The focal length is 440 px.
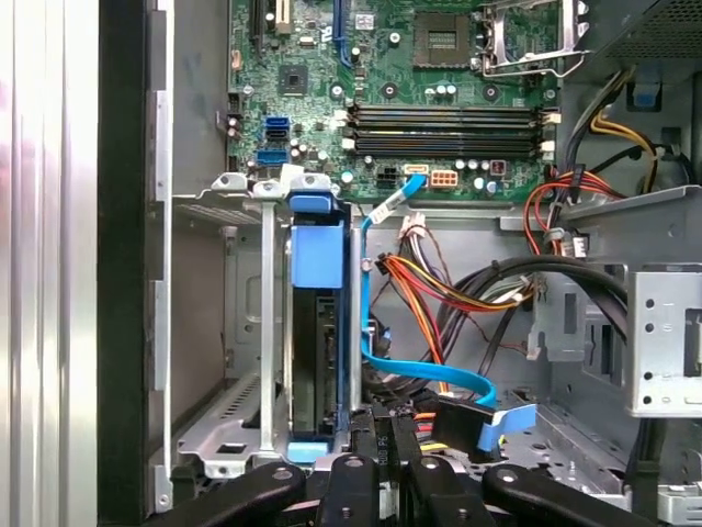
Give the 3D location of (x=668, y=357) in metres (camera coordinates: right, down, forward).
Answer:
(0.134, 0.037, 0.180)

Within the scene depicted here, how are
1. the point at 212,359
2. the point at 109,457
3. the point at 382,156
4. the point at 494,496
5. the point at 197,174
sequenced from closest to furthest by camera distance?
the point at 494,496
the point at 109,457
the point at 197,174
the point at 212,359
the point at 382,156

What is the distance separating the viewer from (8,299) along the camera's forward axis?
0.351m

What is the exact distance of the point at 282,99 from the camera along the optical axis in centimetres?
32.7

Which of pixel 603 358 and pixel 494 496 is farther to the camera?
pixel 603 358

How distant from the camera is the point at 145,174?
17.2 cm

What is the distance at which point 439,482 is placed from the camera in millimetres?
102

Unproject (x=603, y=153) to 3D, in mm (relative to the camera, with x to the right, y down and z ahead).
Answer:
(197, -90, 334)

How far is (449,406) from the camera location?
13.2 centimetres

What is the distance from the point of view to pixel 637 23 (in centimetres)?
25.1

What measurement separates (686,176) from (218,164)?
35.3 centimetres

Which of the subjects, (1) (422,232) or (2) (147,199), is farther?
(1) (422,232)

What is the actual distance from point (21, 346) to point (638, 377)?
1.399 feet

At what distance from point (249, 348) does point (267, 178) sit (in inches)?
5.26

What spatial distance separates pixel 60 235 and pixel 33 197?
4.0 cm

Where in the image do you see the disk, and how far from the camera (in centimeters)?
(318, 257), 18.7 centimeters

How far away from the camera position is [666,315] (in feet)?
0.590

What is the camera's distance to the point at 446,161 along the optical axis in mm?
325
